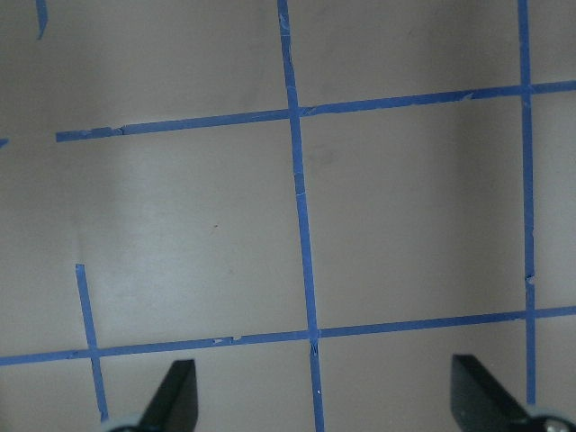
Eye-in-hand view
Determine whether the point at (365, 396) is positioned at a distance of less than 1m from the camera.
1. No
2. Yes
2.

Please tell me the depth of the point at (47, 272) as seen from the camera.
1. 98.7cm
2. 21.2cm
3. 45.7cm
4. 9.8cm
3.

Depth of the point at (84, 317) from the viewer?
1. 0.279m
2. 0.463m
2.

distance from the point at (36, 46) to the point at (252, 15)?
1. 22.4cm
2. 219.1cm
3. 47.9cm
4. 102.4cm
1.

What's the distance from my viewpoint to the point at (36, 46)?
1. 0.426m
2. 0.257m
1.

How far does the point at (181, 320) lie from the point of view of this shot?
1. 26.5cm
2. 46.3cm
2.

